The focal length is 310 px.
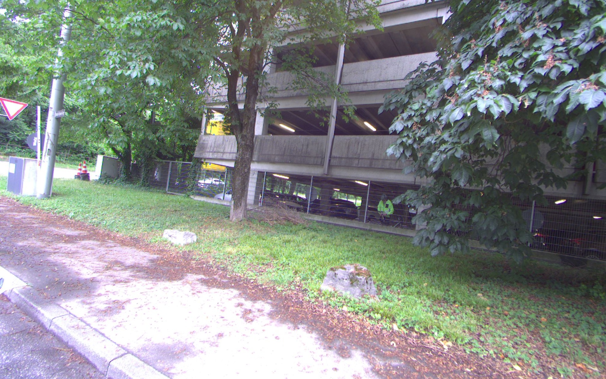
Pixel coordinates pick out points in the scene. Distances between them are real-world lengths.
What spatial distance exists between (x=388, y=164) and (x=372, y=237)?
10.7 feet

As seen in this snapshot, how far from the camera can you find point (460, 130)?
3352 millimetres

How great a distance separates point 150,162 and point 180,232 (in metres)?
14.7

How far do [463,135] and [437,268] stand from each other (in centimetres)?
320

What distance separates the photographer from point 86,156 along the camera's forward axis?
38.0 metres

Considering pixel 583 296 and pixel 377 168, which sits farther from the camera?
pixel 377 168

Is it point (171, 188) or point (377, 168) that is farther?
point (171, 188)

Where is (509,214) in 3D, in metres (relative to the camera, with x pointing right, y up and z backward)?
(2.90, -0.23, -4.39)

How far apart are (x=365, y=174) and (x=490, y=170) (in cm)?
695

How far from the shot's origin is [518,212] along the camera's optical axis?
4.81 metres

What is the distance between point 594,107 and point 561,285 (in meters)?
4.61

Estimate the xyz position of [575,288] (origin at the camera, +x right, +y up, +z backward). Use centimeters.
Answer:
(462, -148, -531)

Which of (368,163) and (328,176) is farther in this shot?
(328,176)

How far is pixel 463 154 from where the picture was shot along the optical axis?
329 cm

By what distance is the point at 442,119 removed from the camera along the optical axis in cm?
281

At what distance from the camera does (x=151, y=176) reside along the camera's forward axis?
1908 centimetres

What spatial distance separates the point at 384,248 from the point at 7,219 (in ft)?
28.4

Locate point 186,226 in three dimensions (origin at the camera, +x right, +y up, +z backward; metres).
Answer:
(-3.02, -0.70, -7.94)

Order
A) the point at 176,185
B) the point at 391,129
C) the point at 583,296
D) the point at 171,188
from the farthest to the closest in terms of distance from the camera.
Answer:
1. the point at 176,185
2. the point at 171,188
3. the point at 583,296
4. the point at 391,129

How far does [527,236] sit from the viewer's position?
14.0 feet

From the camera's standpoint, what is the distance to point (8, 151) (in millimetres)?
31527

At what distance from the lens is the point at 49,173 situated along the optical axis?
10.1 m

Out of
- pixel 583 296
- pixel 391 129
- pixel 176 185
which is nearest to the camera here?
pixel 391 129
